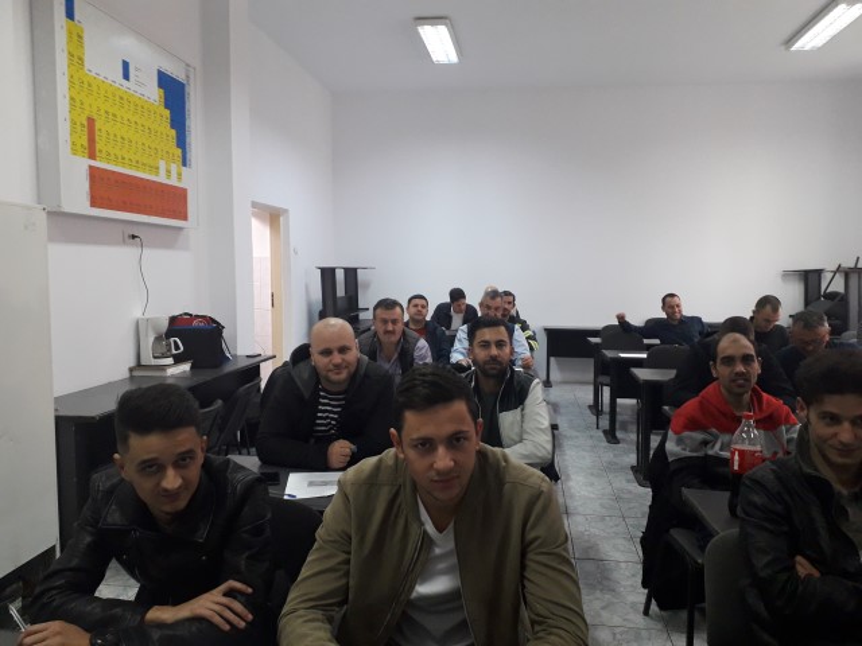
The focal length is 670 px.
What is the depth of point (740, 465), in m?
1.941
